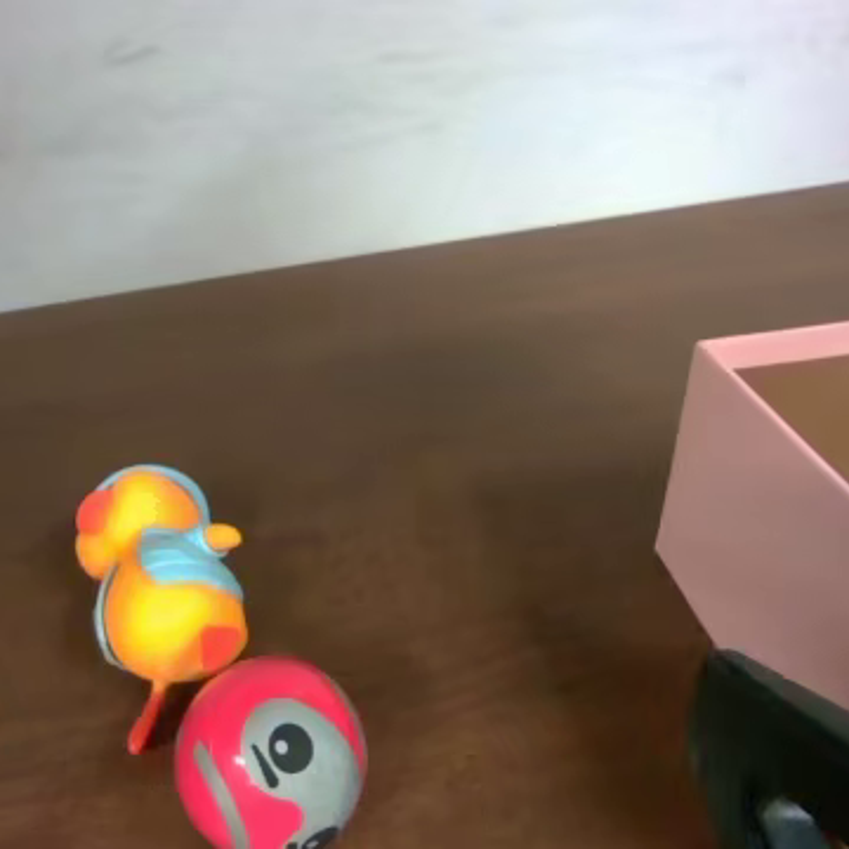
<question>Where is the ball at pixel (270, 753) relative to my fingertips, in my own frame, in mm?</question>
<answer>left 17 mm, down 104 mm, forward 80 mm</answer>
